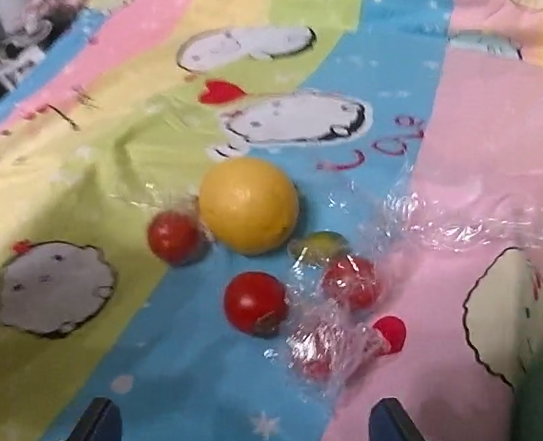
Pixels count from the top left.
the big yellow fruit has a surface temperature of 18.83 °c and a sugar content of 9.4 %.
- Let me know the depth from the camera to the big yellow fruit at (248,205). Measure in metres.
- 0.22m
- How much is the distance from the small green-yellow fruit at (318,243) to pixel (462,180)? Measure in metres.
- 0.10m
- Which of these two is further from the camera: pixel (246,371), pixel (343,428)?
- pixel (246,371)
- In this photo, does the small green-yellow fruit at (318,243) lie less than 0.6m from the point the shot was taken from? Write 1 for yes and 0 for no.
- 1
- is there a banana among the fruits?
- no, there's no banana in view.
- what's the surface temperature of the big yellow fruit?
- the big yellow fruit's surface temperature is 18.83 °c.
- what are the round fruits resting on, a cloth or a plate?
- cloth
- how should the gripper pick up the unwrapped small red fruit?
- close gently around its sides with light force so the soft skin doesn't get squashed.
